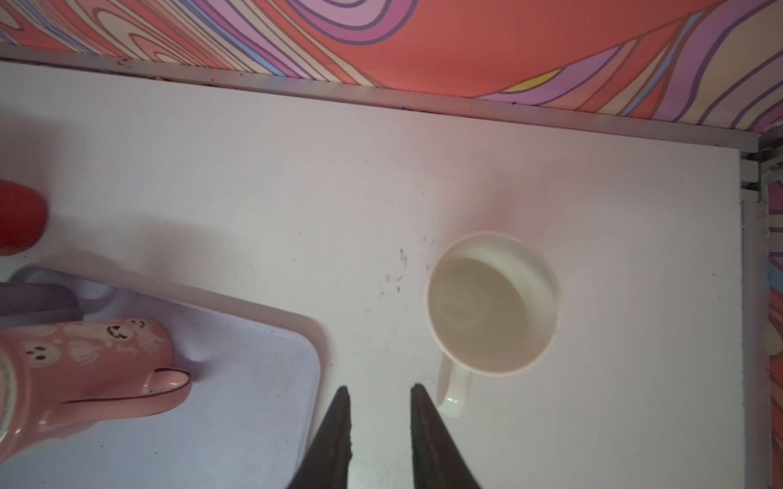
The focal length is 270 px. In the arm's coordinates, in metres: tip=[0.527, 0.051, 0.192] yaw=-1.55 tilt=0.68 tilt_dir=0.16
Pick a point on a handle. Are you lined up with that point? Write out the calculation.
Handle: at (455, 375)
Where the gripper would land if it went straight down: (392, 338)
Error right in the image: about 0.043 m
Error up in the image: about -0.012 m
Image right, in the arm's axes = (cos(yaw), sin(yaw)) = (cos(-1.55), sin(-1.55)) = (0.021, -1.000)
Image up, in the arm's axes = (-sin(yaw), cos(yaw)) = (1.000, 0.021)
Move = error right * image right + error up * image up = 0.043 * (0.021, -1.000) + (-0.012) * (1.000, 0.021) = (-0.011, -0.043) m
Goal = tip + move = (0.527, 0.051) + (-0.011, -0.043) = (0.516, 0.008) m
Length of the move = sqrt((-0.011)^2 + (-0.043)^2) = 0.044 m
Lined up (within 0.02 m)? 0.044 >= 0.02, so no
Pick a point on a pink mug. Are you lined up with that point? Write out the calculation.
Pink mug: at (82, 372)
Where the gripper would land if it went straight down: (392, 338)
Error right in the image: about -0.224 m
Error up in the image: about -0.014 m
Image right, in the arm's axes = (cos(yaw), sin(yaw)) = (cos(-1.55), sin(-1.55)) = (0.021, -1.000)
Image up, in the arm's axes = (-sin(yaw), cos(yaw)) = (1.000, 0.021)
Move = error right * image right + error up * image up = -0.224 * (0.021, -1.000) + (-0.014) * (1.000, 0.021) = (-0.019, 0.224) m
Goal = tip + move = (0.527, 0.051) + (-0.019, 0.224) = (0.508, 0.275) m
Length of the move = sqrt((-0.019)^2 + 0.224^2) = 0.225 m
Lined up (within 0.02 m)? 0.225 >= 0.02, so no
